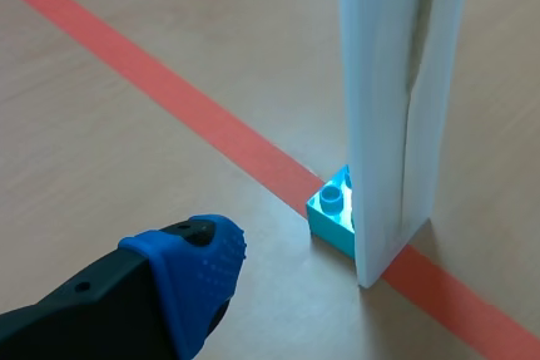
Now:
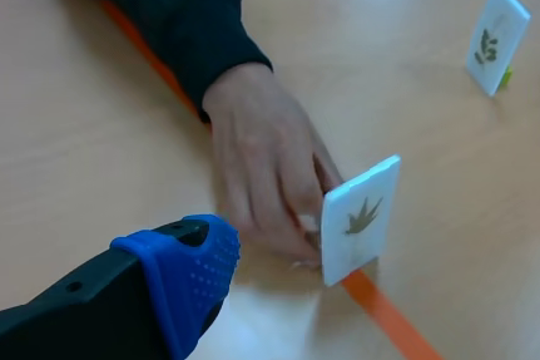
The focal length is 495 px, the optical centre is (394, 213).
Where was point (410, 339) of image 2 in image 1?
[515, 346]
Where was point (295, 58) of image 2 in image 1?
out of view
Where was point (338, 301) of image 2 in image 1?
[379, 309]
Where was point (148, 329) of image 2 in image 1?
on the gripper
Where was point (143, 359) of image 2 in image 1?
on the gripper
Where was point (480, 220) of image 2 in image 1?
out of view
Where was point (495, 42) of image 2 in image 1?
out of view
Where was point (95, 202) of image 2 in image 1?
out of view
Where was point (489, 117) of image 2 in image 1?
out of view
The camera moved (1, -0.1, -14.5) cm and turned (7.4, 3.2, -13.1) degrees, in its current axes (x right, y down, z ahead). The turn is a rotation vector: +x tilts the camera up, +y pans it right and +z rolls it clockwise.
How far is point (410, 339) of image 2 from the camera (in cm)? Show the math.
Same point in image 1: (515, 346)
Lens distortion: small
Without the rotation = (515, 346) rotated by (-7.4, -3.2, 13.1) degrees = (450, 437)
Shift in y = 437 - 339 = 98 px
Pixels from centre = 437 - 213 = 224 px
Depth = (focal length × move down - pixels from centre × move ahead) / shift = (495 × (-0.1) - 224 × (-14.5)) / 98 = (-49.5 - (-3248)) / 98 = 3198.5 / 98 = 32.6 cm
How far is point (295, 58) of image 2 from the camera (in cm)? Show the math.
Same point in image 1: out of view, so can't triangulate
Estimated depth ≈ 48.3 cm
